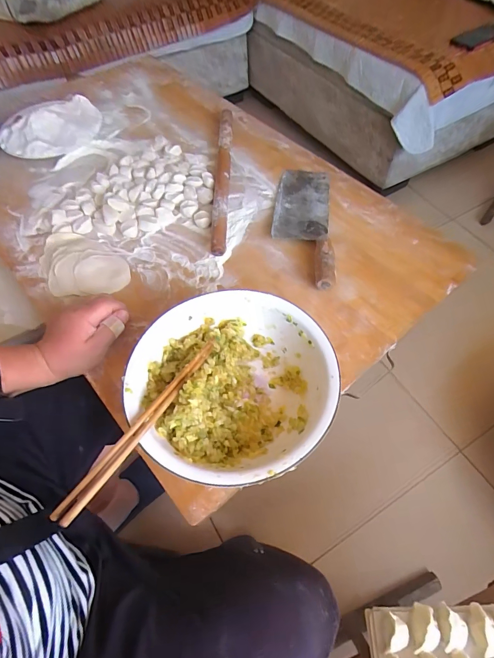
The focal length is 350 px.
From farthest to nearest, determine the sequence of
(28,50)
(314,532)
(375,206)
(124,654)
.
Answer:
1. (28,50)
2. (314,532)
3. (375,206)
4. (124,654)

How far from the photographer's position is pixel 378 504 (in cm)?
84.1

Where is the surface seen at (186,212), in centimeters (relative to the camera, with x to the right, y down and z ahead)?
(-10.2, -19.5, 62.0)

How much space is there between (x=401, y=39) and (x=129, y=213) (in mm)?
908

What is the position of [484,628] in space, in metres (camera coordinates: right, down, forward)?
(0.290, 0.367, 0.392)

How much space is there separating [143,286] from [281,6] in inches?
47.46

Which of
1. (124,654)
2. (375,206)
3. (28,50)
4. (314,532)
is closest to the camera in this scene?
(124,654)

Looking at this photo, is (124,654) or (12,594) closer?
(12,594)

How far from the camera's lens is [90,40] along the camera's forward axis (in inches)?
54.98

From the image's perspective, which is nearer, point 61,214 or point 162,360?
point 162,360

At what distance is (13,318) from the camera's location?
553 mm

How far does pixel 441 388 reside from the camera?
2.836ft

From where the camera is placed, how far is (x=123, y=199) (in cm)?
62.8

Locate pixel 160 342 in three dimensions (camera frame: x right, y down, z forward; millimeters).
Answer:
(-100, 17, 419)

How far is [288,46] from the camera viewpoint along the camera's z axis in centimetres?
133.2

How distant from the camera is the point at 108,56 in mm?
1451

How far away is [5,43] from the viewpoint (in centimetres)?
127.7

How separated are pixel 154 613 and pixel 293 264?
1.546 feet

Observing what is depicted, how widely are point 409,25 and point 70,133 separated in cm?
91.6

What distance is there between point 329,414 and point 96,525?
1.121ft

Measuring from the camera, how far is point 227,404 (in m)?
0.419

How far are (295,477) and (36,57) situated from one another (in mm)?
1629
